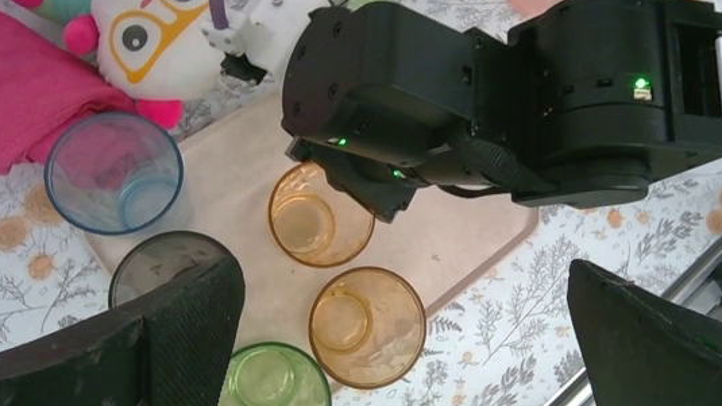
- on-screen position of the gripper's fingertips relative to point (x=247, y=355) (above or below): above
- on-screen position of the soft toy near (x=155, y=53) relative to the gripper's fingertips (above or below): above
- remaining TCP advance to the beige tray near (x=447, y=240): 0.236 m
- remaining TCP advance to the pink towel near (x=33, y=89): 0.244 m
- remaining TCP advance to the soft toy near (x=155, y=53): 0.284 m
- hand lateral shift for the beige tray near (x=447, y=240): right by 0.045 m
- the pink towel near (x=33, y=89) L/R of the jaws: left
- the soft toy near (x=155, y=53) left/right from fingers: left by 0.202 m
